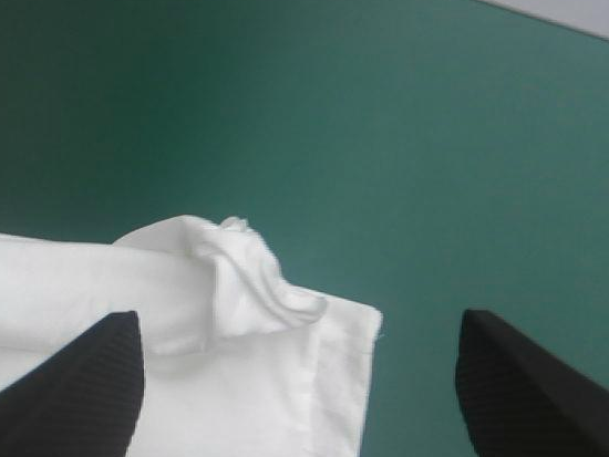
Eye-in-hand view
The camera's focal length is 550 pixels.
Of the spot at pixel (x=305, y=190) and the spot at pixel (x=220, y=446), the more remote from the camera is the spot at pixel (x=305, y=190).
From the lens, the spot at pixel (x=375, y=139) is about 13.9 in away.
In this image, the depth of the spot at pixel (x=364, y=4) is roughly 15.3 in.
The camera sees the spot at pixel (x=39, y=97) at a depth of 13.4 in.
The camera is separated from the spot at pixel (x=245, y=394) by 11.7 in.
